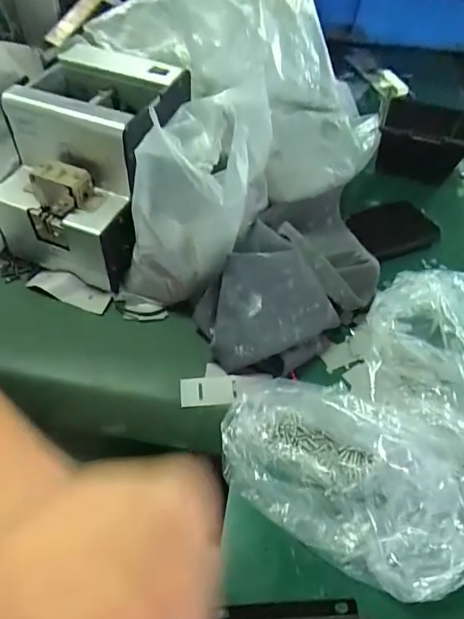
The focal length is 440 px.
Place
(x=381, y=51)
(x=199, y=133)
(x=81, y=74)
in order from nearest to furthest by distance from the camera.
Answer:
(x=199, y=133), (x=81, y=74), (x=381, y=51)

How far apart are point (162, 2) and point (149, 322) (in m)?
0.413

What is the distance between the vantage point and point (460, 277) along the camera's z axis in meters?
0.403

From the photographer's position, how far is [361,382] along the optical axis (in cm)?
40.0

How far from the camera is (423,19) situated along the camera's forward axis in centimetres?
84.0

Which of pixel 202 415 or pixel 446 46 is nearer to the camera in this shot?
pixel 202 415

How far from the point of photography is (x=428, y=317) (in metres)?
0.433

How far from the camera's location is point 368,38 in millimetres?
869

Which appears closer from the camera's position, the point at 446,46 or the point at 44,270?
the point at 44,270

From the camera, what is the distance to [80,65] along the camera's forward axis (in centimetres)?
42.9

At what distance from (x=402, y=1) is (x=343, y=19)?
10.0 cm

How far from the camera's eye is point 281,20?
0.486 m

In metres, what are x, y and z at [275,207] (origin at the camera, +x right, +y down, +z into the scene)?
(0.044, -0.104, 0.467)

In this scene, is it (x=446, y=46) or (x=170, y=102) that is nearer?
(x=170, y=102)

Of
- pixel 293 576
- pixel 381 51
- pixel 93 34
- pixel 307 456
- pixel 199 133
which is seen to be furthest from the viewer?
pixel 381 51

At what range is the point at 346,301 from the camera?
426mm

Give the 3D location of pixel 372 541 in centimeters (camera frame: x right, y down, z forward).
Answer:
(9.9, 16.7, 30.5)

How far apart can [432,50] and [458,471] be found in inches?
33.71

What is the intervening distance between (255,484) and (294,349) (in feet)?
0.386

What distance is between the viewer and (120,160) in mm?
390

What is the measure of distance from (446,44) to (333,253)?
68.0 cm

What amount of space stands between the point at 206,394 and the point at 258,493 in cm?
9.1

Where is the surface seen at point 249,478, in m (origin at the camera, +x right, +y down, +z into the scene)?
(0.013, 0.131, 0.327)
